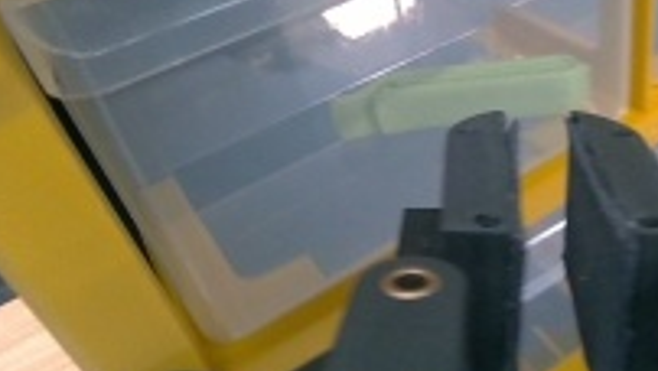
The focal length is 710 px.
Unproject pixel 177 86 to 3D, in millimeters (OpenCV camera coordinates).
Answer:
(-23, -16, 116)

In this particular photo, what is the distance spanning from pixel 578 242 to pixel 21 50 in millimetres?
80

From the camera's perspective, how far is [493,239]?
7.9 centimetres

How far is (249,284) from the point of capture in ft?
0.475

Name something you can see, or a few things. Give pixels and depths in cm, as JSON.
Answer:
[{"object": "pale green strip", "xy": [464, 96], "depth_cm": 12.8}]

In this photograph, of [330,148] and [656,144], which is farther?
[656,144]

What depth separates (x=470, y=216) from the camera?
0.268ft

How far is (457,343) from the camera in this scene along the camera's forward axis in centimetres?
6.5

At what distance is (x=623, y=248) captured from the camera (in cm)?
7.5

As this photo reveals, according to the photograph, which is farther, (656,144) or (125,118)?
(656,144)

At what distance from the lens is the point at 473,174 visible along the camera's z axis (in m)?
0.091

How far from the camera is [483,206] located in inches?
3.28

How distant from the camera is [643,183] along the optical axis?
0.084 m

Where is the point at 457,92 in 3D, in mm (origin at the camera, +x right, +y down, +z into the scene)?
(24, -17, 127)

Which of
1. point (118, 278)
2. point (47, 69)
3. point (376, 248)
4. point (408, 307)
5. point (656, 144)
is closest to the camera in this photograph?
point (408, 307)

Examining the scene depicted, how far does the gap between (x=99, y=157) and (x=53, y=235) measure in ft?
0.042

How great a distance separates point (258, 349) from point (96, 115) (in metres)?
0.062
